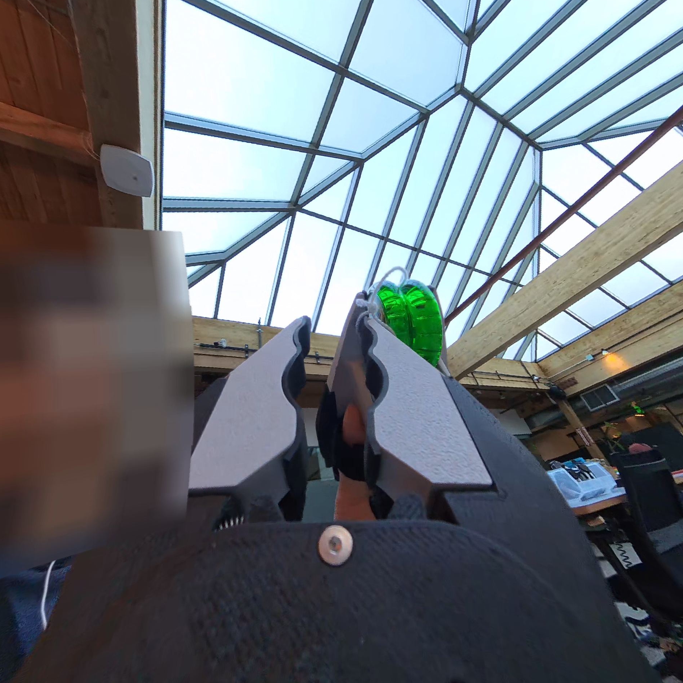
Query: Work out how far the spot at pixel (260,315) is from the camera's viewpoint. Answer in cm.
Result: approximately 498.8 cm
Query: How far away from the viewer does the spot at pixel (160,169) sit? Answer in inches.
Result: approximately 88.8 in
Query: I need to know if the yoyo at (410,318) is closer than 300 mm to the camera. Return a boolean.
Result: true
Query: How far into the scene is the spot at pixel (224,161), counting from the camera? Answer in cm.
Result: approximately 327.9 cm
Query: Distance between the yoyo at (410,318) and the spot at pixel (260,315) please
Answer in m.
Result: approximately 5.066 m
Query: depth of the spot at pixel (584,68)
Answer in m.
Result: approximately 4.266 m
